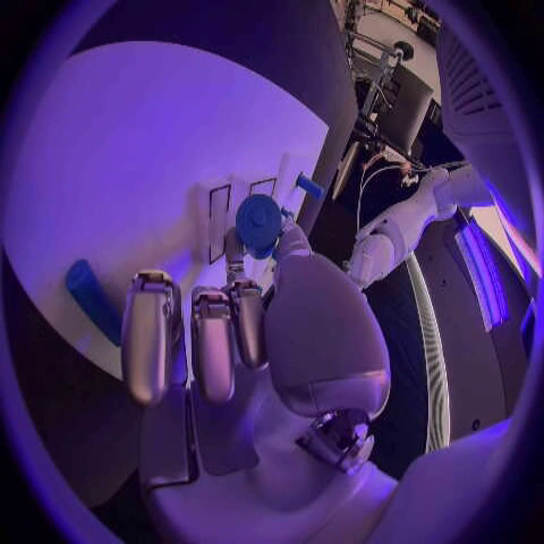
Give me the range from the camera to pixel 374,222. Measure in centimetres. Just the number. 31.2
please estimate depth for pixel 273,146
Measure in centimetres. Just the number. 13.5
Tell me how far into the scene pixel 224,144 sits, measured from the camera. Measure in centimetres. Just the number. 9.0
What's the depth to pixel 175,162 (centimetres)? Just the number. 6.8
